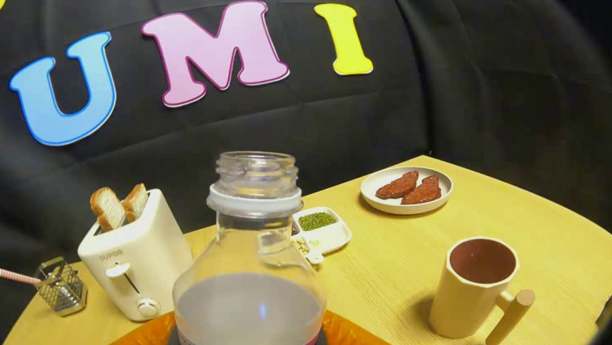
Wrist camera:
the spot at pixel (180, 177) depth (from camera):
61.6 centimetres
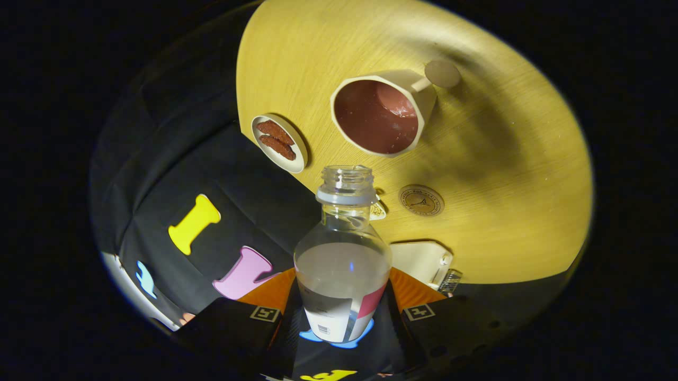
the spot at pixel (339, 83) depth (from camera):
20.0 centimetres
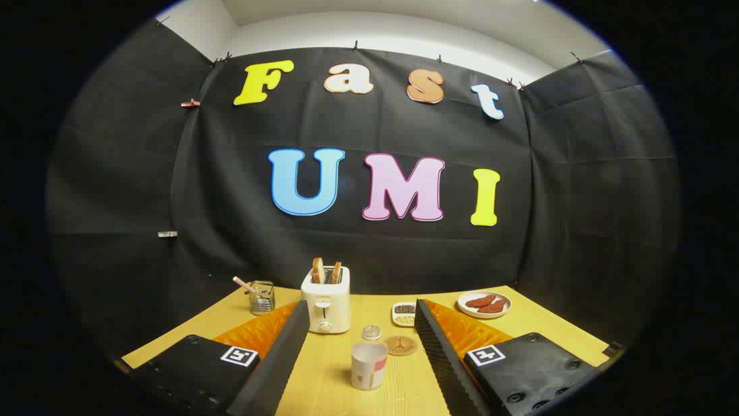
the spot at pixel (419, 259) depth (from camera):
89.6 centimetres
